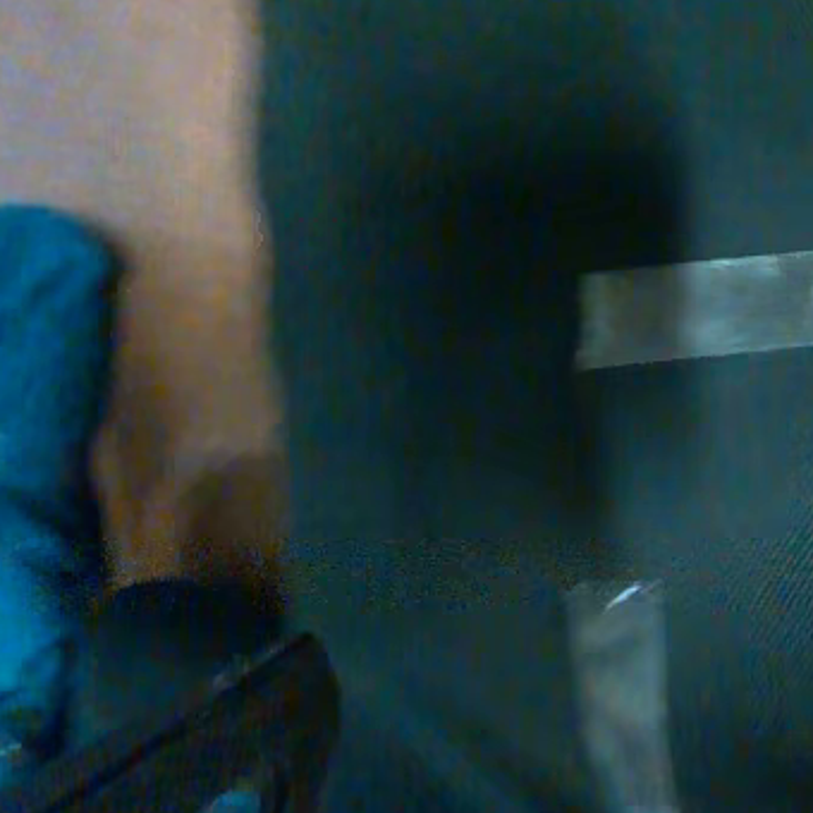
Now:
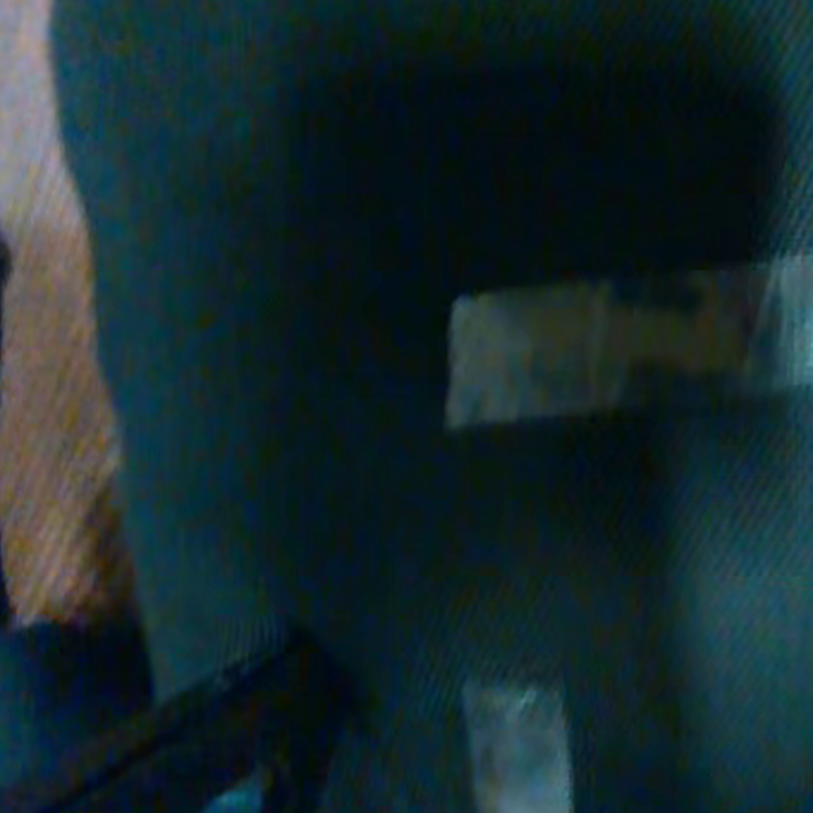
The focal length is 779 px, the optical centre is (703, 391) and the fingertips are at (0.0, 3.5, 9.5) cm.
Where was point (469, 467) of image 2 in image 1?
[594, 405]
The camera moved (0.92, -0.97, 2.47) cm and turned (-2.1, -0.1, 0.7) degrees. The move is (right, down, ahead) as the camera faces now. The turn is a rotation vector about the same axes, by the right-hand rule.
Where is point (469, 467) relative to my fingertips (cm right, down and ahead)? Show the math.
Same point in image 1: (594, 405)
Lens distortion: small
Corrected for the turn = (594, 405) rotated by (2.1, 0.1, -0.7) degrees = (595, 378)
Parallax in x = 595 - 469 = 126 px
Pixels from centre = 595 - 703 = -108 px
Depth = (focal length × move right - pixels from centre × move ahead) / parallax = (779 × 0.92 - (-108) × 2.47) / 126 = (716.68 - (-266.76)) / 126 = 983.44 / 126 = 7.8 cm
Right of the camera = (x - centre x) × depth / focal length = (469 - 703) × 7.8 / 779 = -2.3 cm
Down from the camera = (y - centre y) × depth / focal length = (467 - 391) × 7.8 / 779 = 0.8 cm
Offset = (right, down, depth) - fingertips = (-2.3, 0.8, 7.8) - (0.0, 3.5, 9.5) = (-2.3, -2.7, -1.7) cm
Between the fingers? no
